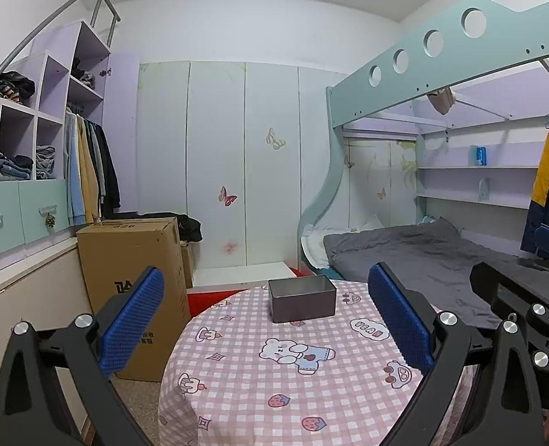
Prompt: Estimate the distance that separates the grey open-topped metal box at [302, 305] and the round table at [248, 407].
Response: 0.27 m

Prompt: Tell me how far into the scene the grey open-topped metal box at [302, 305] sits, measured from the camera.
Response: 0.53 m

Prompt: What distance separates the grey-covered bed at [423, 253] from the cardboard carton at [132, 270]?
Response: 1.55 m

Prompt: Depth estimate for the grey-covered bed at [423, 253], please.
Response: 1.37 m

